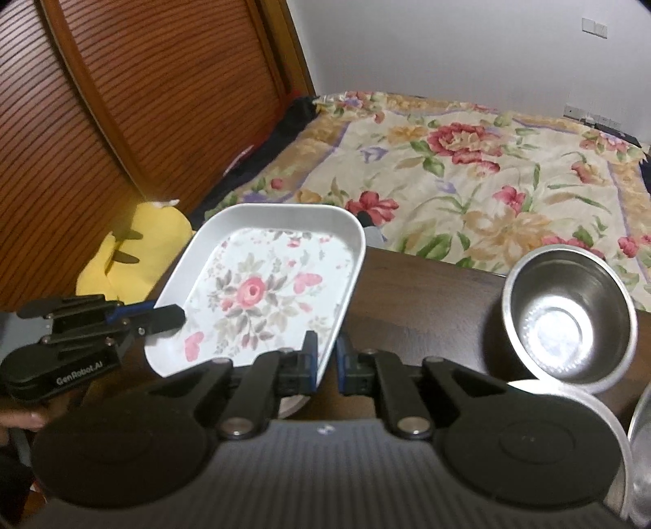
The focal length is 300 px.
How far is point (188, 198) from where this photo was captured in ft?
2.869

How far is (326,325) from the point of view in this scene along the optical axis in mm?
168

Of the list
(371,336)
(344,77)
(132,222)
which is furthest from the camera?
(344,77)

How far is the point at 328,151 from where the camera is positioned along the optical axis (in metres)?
0.971

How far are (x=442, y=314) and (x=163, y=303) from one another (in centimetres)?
22.8

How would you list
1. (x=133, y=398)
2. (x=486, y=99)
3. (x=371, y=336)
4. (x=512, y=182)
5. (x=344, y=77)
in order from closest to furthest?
(x=133, y=398) → (x=371, y=336) → (x=512, y=182) → (x=486, y=99) → (x=344, y=77)

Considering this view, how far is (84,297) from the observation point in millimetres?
184

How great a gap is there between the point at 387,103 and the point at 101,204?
1106 millimetres

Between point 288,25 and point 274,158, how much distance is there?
144.0cm

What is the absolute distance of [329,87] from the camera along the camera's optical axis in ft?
6.510

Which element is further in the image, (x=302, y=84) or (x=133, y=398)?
(x=302, y=84)

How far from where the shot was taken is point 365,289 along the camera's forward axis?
287mm

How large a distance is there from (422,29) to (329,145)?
3.931ft

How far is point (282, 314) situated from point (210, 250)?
9.2 cm

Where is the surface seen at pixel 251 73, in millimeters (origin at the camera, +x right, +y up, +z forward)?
(-284, 724, 935)

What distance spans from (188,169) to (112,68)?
1.389ft

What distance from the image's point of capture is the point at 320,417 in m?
0.219

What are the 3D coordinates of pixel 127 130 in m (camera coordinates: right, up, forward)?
(-0.540, 0.367, 0.621)

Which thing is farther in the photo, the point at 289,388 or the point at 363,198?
the point at 363,198

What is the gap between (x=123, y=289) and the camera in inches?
23.03

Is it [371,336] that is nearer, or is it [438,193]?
[371,336]

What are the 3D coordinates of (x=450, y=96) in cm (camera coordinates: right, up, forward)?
(79.8, 110.3, 161.7)

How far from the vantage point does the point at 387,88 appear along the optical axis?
5.863 feet
